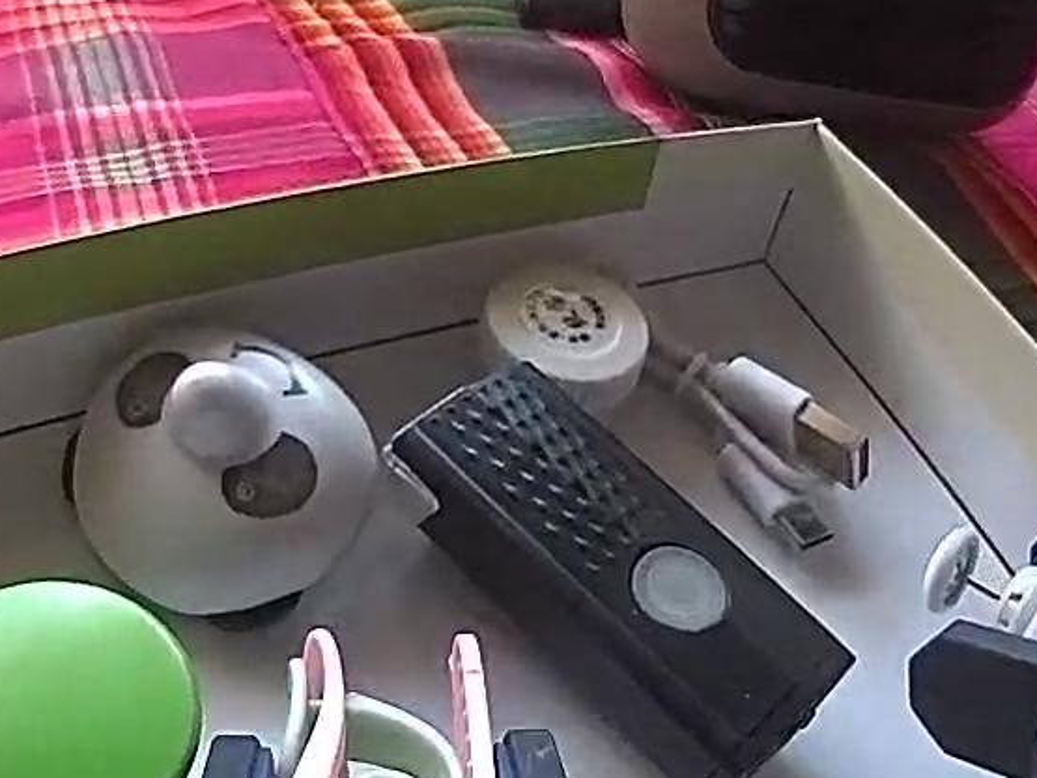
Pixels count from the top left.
**Question:** If the right half of the photo were blacked out, could you still see the black remote?
**Answer:** no

**Question:** With sorted(objs, key=lambda o: -o.x), would the black remote appear after or before a detection at the image's centre column?
**Answer:** before

